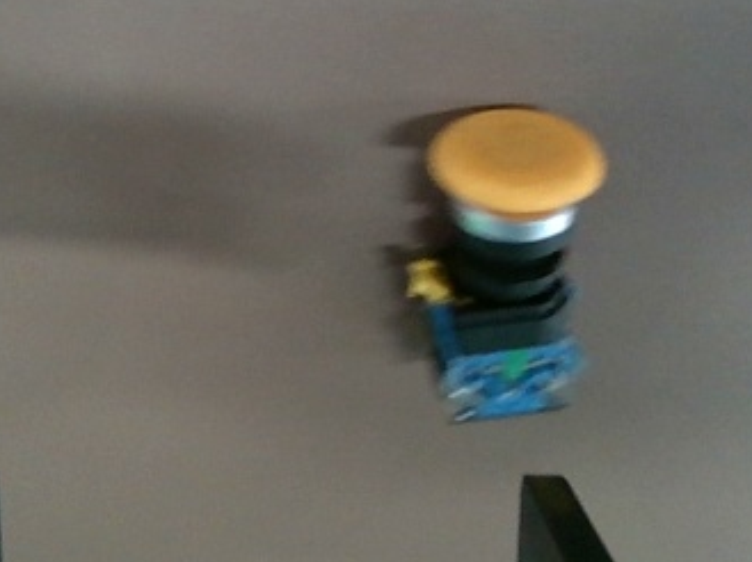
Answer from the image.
1. In the direction the fingers point, how far is the button at <510, 259> ahead of the jaws? (in mm) Use a full sentence.
Along where the gripper points, the separation between its tips and the button at <510, 259> is 49 mm.
2. Q: lateral offset of the button at <510, 259> from the end effector's fingertips. (in mm) Use a full sentence.
I need to move sideways to line up with the button at <510, 259>, and the move is 56 mm to the right.
3. Based on the wrist camera, what up or down move of the end effector aligns it with the button at <510, 259>? (in mm) Use a full sentence.
In the end effector frame, the vertical misalignment between the approach axis and the button at <510, 259> is 41 mm up.
